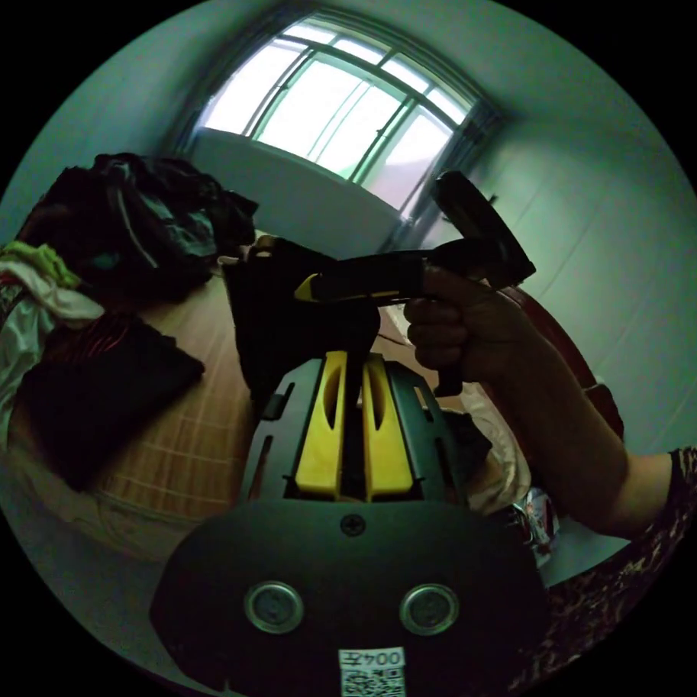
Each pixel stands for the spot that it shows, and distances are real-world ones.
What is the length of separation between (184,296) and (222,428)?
550 millimetres

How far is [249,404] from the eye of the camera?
1.677 ft

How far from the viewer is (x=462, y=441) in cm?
76.0

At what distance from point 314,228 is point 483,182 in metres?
2.297

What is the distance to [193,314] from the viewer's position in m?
0.626

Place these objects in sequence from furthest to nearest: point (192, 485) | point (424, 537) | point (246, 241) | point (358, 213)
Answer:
1. point (358, 213)
2. point (246, 241)
3. point (192, 485)
4. point (424, 537)

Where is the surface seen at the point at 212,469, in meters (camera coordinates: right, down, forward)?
(-0.275, 0.240, 0.341)

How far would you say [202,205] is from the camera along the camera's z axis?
0.731 metres

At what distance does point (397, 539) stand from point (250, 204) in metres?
1.607

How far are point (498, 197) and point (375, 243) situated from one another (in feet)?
5.618

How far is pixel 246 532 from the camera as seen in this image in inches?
1.57

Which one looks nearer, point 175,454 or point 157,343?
point 175,454

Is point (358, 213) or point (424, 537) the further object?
point (358, 213)

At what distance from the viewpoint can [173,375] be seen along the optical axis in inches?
16.34

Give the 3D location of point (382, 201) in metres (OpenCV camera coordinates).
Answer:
(0.432, -1.940, 2.453)

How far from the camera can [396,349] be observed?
125.1 centimetres

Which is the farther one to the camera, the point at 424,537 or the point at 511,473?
the point at 511,473

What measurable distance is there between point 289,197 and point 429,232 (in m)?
1.976

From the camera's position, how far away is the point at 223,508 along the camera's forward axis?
0.293m

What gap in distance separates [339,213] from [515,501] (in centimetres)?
316.6

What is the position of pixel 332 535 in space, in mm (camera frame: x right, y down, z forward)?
(-4, 46, 41)

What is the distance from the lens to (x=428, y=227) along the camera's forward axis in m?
2.717

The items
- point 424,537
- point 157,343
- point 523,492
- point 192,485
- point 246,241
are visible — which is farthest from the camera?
point 246,241
